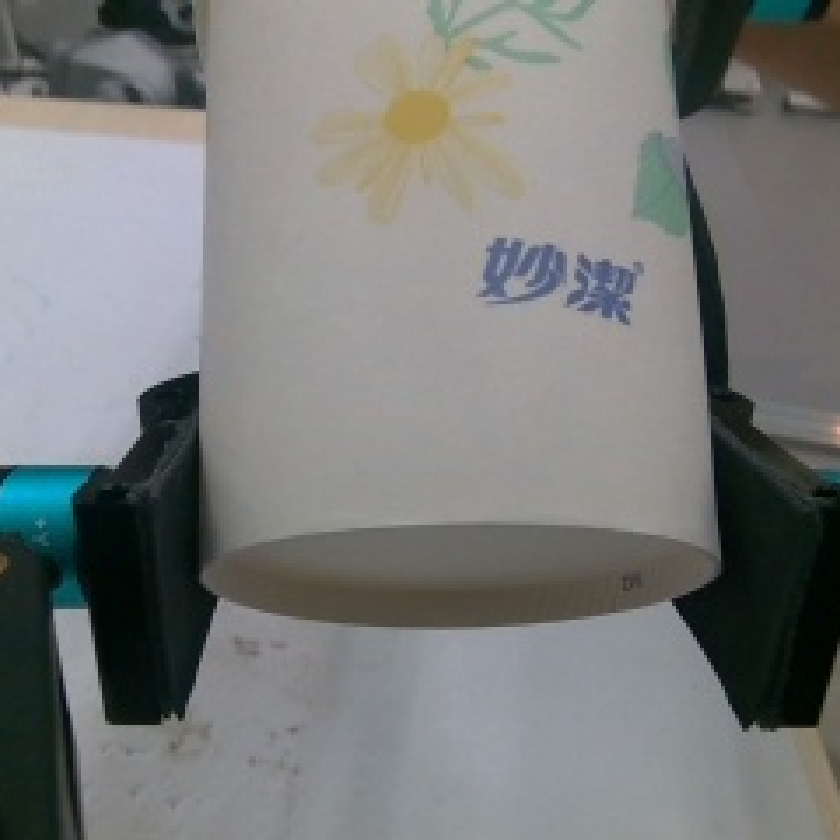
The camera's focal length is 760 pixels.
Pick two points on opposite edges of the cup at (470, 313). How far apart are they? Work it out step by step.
Real size ≈ 5.3 cm
Edges: (204, 313), (698, 313)
Size in the image = 698 - 204 = 494 px
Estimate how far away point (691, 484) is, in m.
0.075
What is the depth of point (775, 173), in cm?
211.3
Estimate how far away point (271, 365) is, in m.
0.074
